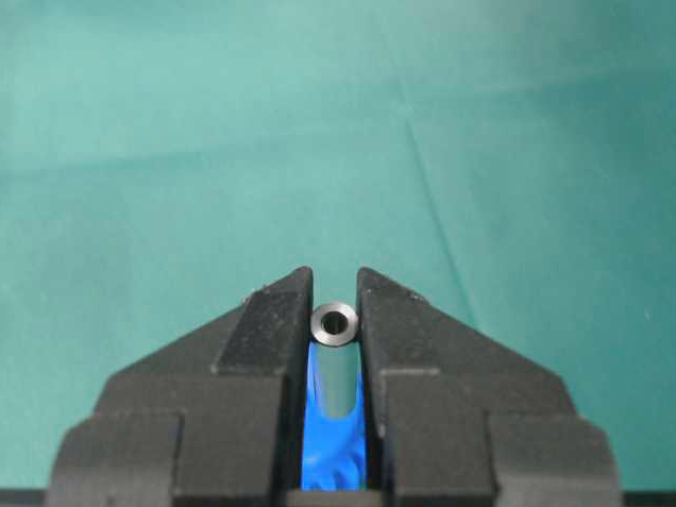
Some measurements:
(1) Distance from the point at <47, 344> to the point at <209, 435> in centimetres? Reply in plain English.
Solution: My estimate is 24.5 centimetres.
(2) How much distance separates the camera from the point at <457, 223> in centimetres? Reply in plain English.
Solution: The depth is 32.9 centimetres.
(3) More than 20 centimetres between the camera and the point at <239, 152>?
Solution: yes
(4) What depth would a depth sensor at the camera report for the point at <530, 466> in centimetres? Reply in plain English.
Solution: Roughly 7.8 centimetres.
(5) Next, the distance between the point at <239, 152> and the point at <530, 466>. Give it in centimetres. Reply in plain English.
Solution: Roughly 29.8 centimetres.
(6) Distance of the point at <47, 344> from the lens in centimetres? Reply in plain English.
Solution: 29.8 centimetres.
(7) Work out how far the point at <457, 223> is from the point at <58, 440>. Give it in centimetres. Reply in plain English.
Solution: They're about 19.8 centimetres apart.
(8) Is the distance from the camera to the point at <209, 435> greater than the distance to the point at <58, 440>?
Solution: no
